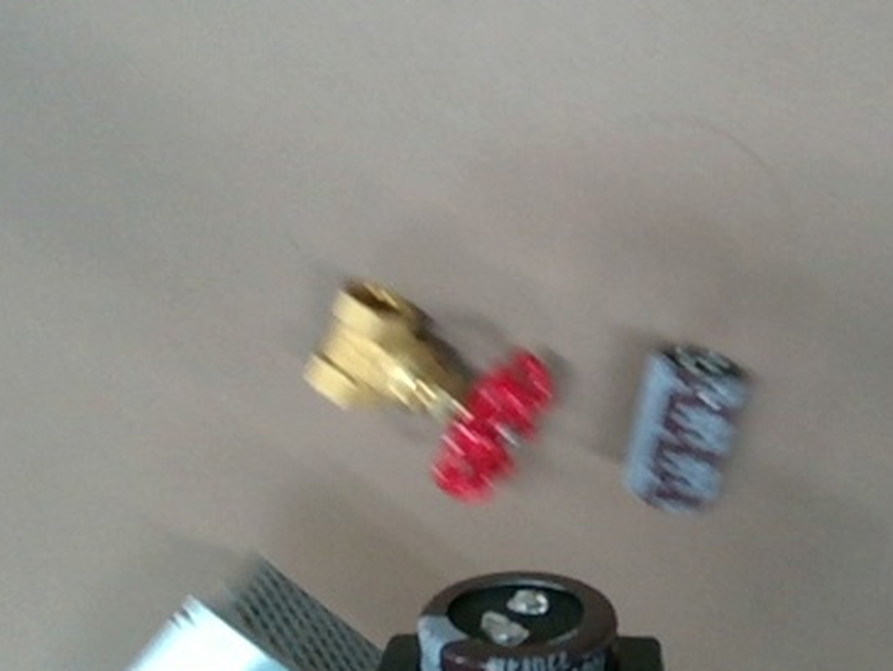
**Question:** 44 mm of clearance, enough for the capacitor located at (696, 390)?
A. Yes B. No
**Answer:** A.

